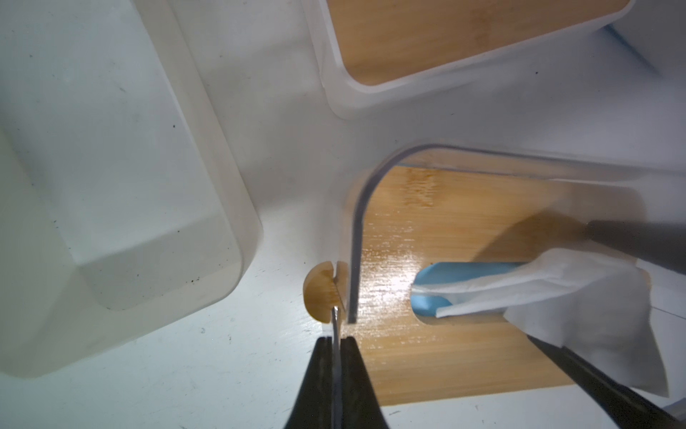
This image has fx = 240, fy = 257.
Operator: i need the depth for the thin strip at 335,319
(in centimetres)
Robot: 10.2 centimetres.
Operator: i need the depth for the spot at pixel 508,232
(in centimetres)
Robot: 11.6 centimetres.
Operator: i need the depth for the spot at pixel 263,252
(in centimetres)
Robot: 17.7 centimetres.
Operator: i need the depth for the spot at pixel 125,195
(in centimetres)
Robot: 16.1 centimetres.
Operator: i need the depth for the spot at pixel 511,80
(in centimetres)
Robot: 18.7 centimetres.
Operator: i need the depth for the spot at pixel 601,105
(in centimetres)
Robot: 20.0 centimetres.
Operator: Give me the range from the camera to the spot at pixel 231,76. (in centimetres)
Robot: 16.2 centimetres.
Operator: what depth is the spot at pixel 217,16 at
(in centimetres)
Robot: 15.7 centimetres.
